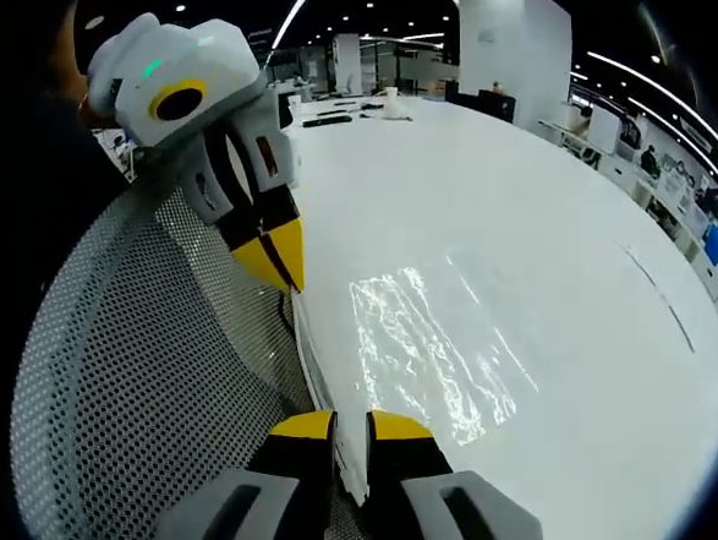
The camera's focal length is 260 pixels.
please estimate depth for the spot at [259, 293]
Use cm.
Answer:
That's 21.9cm.
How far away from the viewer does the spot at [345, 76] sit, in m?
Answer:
4.617m, roughly.
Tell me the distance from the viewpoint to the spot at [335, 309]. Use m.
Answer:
The camera is 0.228m from the spot at [335, 309].
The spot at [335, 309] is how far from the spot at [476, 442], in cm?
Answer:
My estimate is 16.2cm.
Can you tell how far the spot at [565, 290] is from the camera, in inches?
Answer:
9.3in.
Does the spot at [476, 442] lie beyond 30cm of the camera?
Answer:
No.
